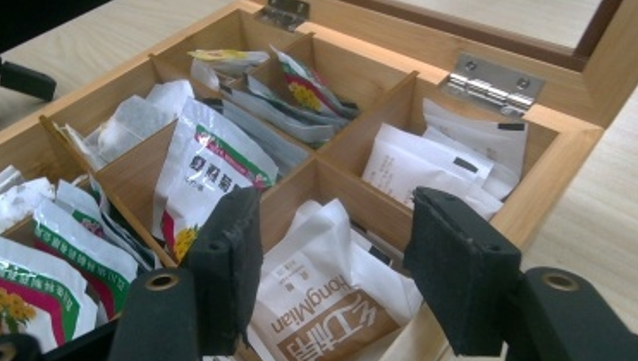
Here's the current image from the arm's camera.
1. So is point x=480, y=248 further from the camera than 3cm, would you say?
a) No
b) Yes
b
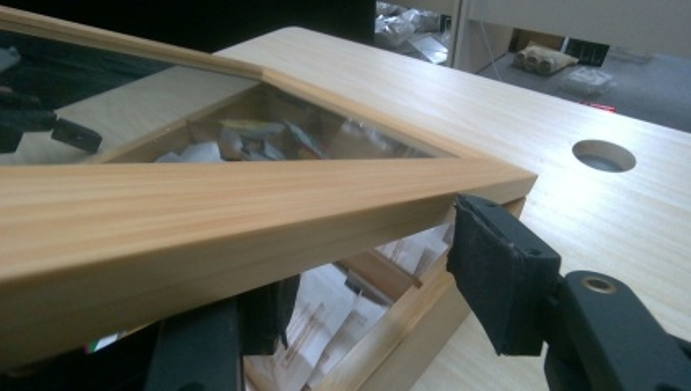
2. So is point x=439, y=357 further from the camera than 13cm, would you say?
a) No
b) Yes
b
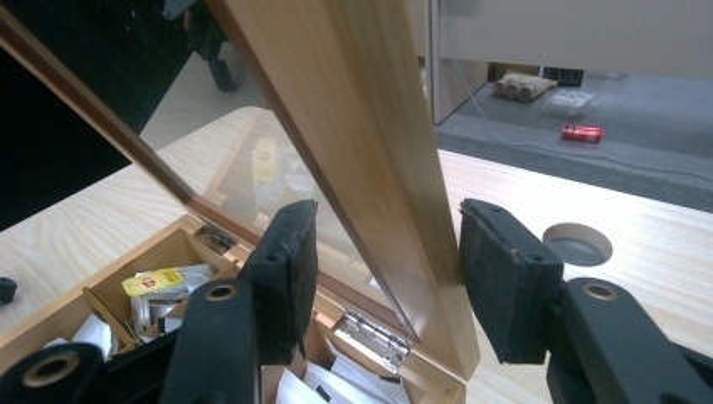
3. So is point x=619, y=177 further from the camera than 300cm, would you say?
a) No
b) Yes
a
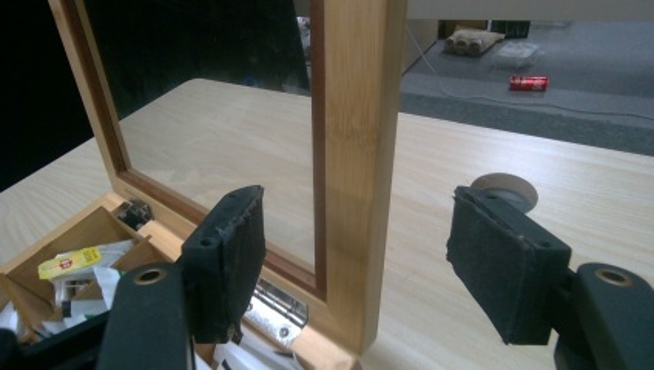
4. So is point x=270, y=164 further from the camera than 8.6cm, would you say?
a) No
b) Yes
b
